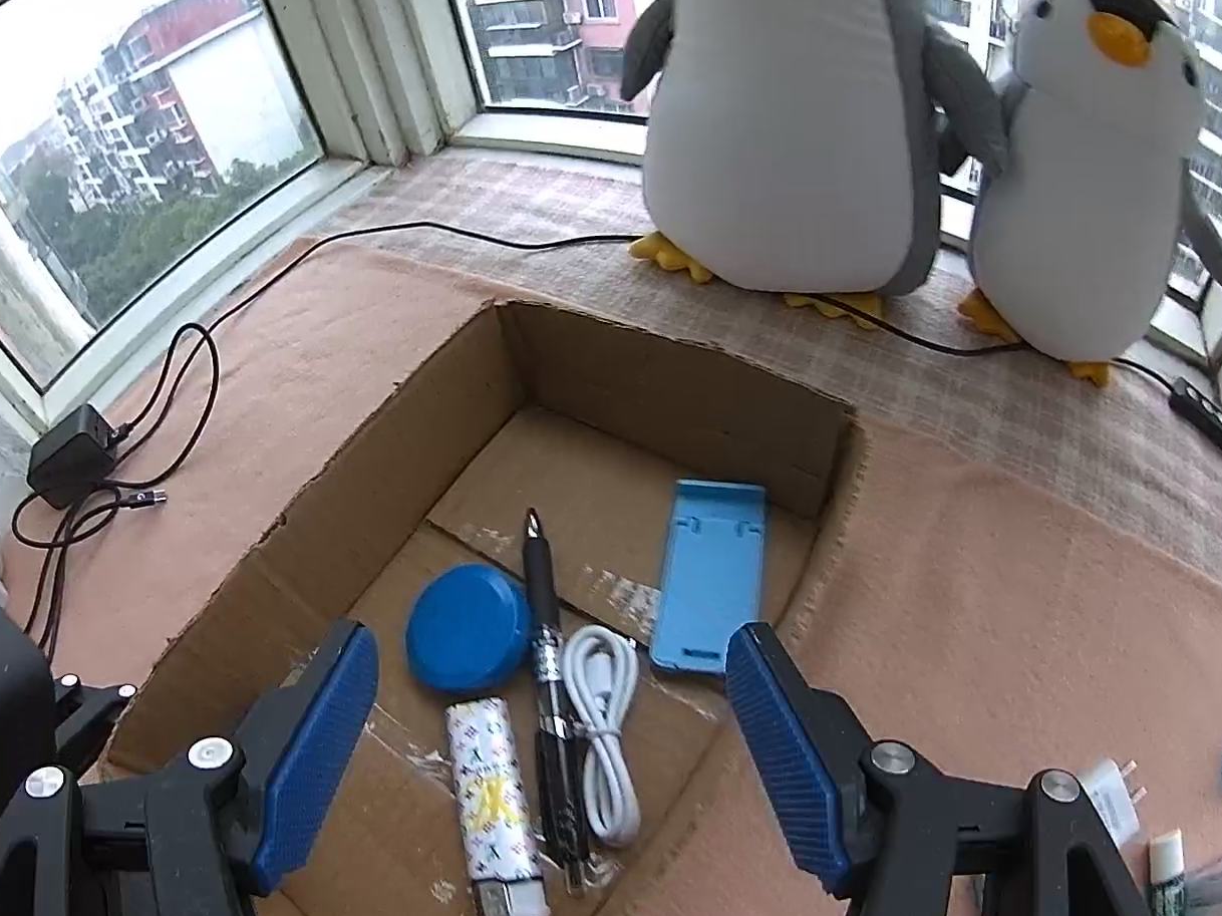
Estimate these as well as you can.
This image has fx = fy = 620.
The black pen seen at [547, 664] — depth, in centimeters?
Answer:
21.1 cm
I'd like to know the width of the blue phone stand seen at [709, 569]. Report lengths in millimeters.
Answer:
39 mm
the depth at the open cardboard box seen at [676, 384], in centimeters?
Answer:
23.9 cm
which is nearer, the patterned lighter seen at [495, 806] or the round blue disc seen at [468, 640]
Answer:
the patterned lighter
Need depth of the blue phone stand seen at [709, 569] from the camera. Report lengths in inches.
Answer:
8.9 in
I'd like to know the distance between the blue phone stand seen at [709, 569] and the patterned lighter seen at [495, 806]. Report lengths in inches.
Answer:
4.6 in
